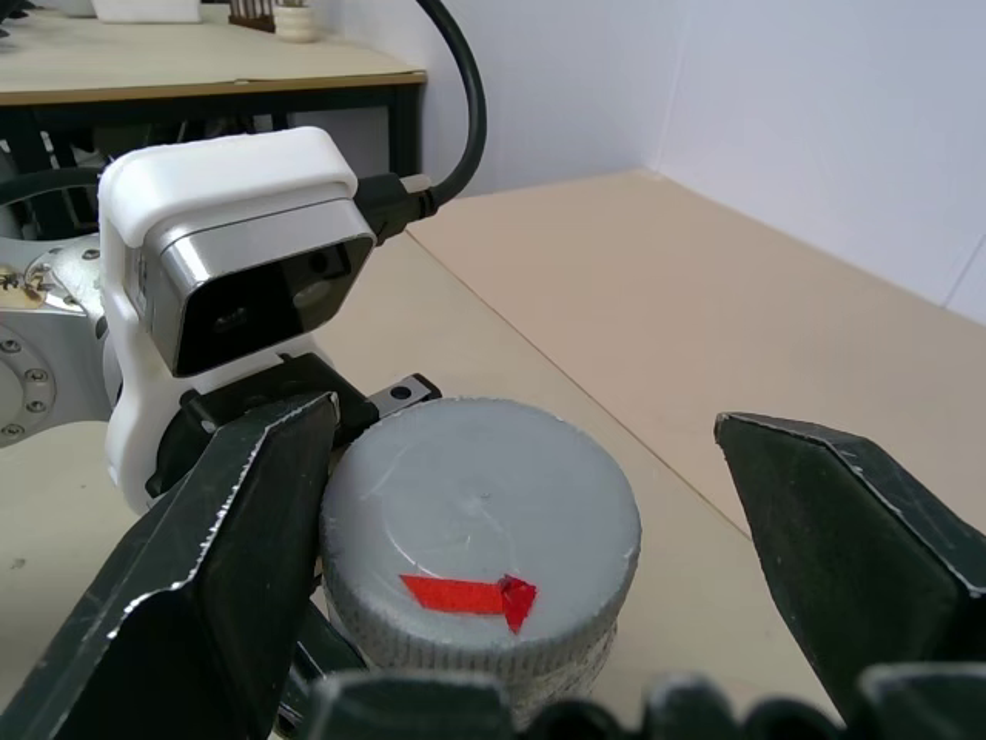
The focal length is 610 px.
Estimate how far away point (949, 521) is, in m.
0.062
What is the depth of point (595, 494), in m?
0.090
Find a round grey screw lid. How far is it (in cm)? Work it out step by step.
Position in the image: (479, 543)
Edge pixels: (326, 488), (624, 601)
Apparent size = sqrt((624 - 326)^2 + (601 - 488)^2) = 319 px
Physical size ≈ 4.5 cm
Depth = focal length * physical size / apparent size = 610 * 4.5 / 319 = 8.6 cm
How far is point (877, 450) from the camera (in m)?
0.072
